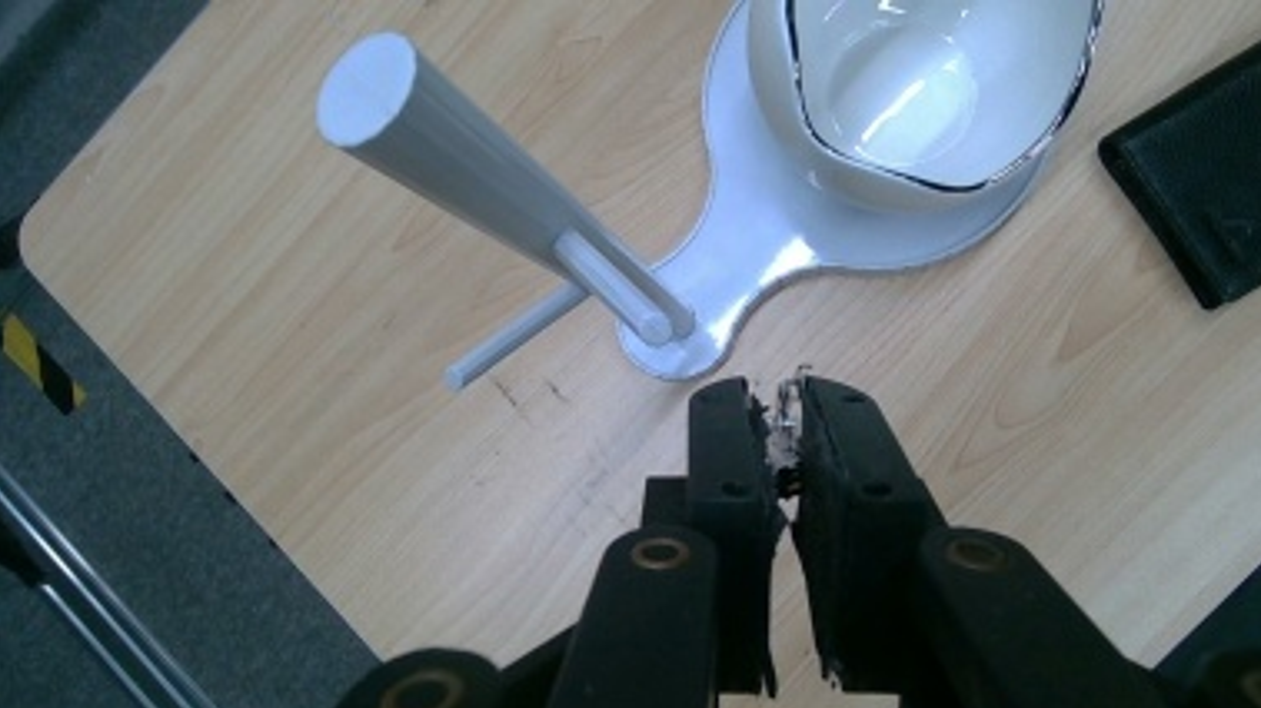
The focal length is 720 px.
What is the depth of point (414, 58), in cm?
11.0
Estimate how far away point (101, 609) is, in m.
1.100
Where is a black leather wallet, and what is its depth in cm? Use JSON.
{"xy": [1259, 164], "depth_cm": 32.0}
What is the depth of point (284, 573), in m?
1.063
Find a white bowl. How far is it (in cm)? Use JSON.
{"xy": [916, 91], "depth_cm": 34.1}
